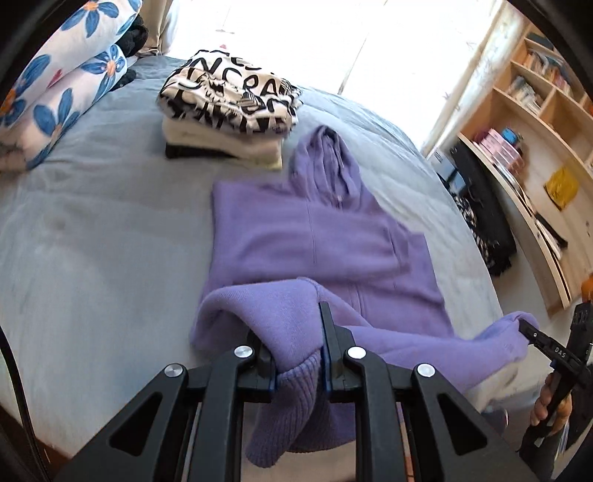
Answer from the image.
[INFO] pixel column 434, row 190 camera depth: 0.775 metres
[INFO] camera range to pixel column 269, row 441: 0.082 metres
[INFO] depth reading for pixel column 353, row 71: 0.892 metres
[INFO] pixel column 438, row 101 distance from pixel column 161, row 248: 1.521 metres
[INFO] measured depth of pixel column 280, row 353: 0.078 metres
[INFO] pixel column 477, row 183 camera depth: 0.889 metres
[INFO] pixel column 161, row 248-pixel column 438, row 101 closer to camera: pixel column 161, row 248
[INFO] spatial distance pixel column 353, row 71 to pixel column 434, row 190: 0.755 metres
